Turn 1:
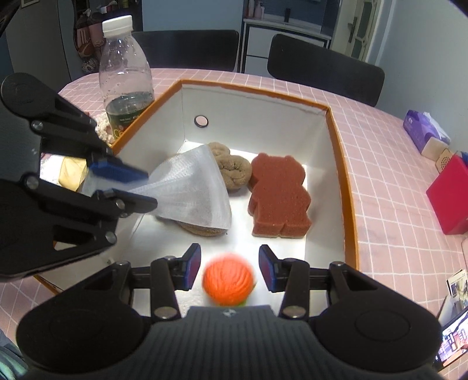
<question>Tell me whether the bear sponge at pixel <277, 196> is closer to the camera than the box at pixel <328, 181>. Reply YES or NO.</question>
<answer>NO</answer>
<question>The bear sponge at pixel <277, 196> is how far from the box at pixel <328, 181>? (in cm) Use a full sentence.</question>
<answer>The segment joining the box at pixel <328, 181> and the bear sponge at pixel <277, 196> has a length of 6.5 cm.</answer>
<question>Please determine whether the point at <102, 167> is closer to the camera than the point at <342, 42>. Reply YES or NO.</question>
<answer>YES</answer>
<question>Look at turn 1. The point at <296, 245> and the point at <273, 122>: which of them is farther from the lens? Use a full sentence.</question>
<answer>Of the point at <296, 245> and the point at <273, 122>, the camera is farther from the point at <273, 122>.</answer>
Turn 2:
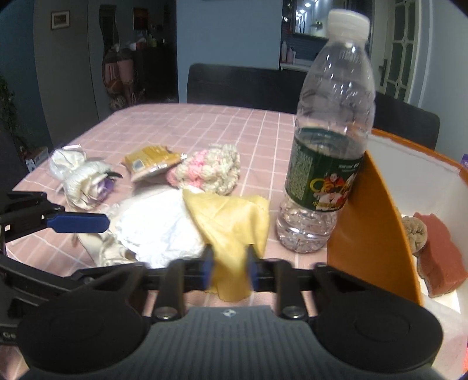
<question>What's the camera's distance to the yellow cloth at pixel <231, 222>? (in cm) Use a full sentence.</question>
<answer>Relative to the camera, the yellow cloth at pixel <231, 222> sits at a depth of 18.5 cm.</answer>
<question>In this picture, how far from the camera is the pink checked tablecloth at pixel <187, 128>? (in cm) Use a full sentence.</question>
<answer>From the lens, the pink checked tablecloth at pixel <187, 128> is about 47.9 cm away.</answer>
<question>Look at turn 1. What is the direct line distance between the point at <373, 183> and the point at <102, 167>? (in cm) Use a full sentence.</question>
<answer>Measured in 3D, the distance from the point at <373, 183> to the point at <102, 167> is 40.6 cm.</answer>
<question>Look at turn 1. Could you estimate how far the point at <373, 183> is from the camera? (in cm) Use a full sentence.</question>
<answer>The picture puts the point at <373, 183> at a depth of 34.1 cm.</answer>
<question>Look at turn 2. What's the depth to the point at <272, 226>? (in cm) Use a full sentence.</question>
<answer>Measured from the camera, the point at <272, 226> is 24.8 cm away.</answer>
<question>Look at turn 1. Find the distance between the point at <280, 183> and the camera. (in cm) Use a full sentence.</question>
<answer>The point at <280, 183> has a depth from the camera of 27.4 cm.</answer>
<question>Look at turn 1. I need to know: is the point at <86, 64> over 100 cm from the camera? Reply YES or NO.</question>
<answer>YES</answer>
